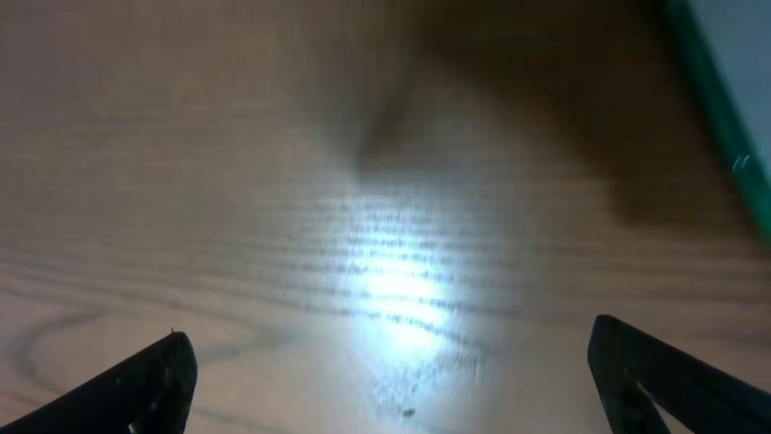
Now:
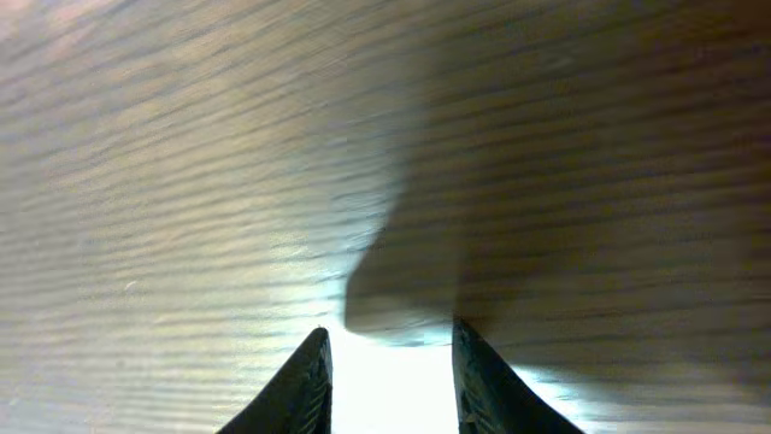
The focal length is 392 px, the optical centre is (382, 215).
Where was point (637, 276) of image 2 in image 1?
[448, 124]
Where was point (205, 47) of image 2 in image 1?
out of view
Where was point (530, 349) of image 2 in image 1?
[382, 173]
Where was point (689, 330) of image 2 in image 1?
[475, 163]
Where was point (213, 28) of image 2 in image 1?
out of view
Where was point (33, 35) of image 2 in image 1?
out of view
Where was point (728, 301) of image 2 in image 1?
[496, 144]
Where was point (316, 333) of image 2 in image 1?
on the gripper
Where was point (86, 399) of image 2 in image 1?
[60, 210]
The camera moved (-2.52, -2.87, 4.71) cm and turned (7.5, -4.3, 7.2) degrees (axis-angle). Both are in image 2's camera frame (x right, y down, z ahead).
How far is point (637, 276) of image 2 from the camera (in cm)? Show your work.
Match in image 1: (448, 124)
Lens distortion: small
With the camera's turn undone = (448, 124) rotated by (-7.5, 4.3, -7.2) degrees = (468, 166)
Shift in x = 468 - 637 = -169 px
Pixels from centre = 468 - 382 = 86 px
Depth = (focal length * move right - pixels from centre * move ahead) / shift = (392 * (-2.52) - 86 * 4.71) / (-169) = (-987.84 - 405.06) / (-169) = -1392.9 / (-169) = 8.2 cm
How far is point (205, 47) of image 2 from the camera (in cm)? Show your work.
Match in image 1: out of view, so can't triangulate
Depth: about 9.8 cm
